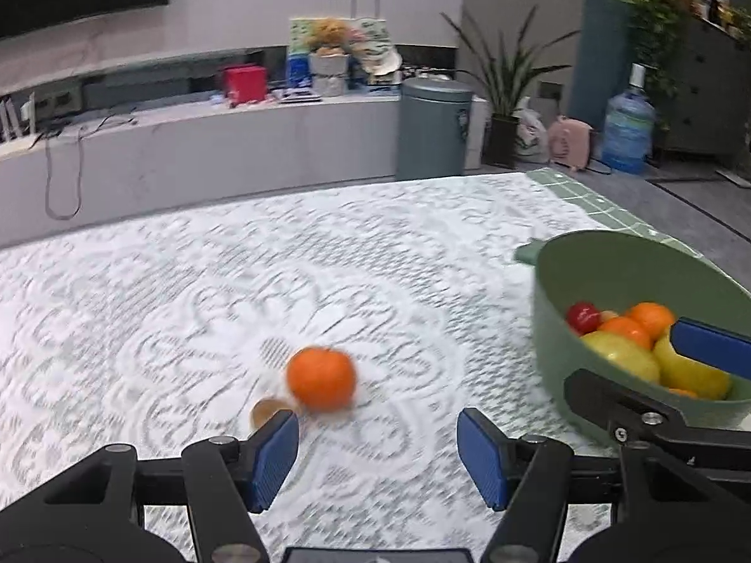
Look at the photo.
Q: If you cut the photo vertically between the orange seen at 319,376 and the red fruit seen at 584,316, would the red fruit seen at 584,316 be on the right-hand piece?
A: yes
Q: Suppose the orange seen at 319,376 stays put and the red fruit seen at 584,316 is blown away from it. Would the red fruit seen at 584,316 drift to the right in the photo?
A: yes
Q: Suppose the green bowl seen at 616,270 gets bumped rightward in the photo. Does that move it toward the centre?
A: no
